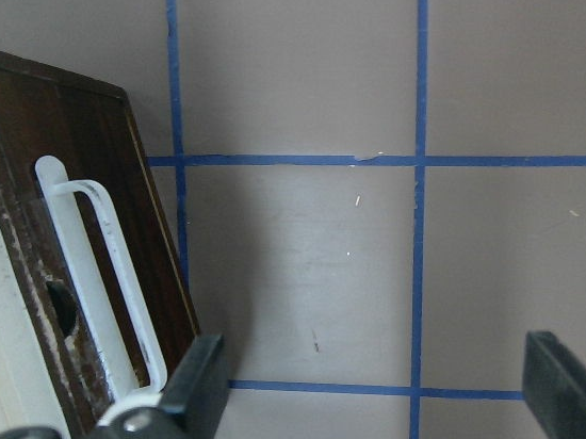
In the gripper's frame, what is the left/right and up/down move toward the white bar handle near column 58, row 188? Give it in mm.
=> The sideways and vertical offset from the gripper's axis to the white bar handle near column 58, row 188 is 204 mm to the left and 25 mm up.
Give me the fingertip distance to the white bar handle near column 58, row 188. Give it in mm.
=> The white bar handle sits 274 mm from the gripper's fingertips.
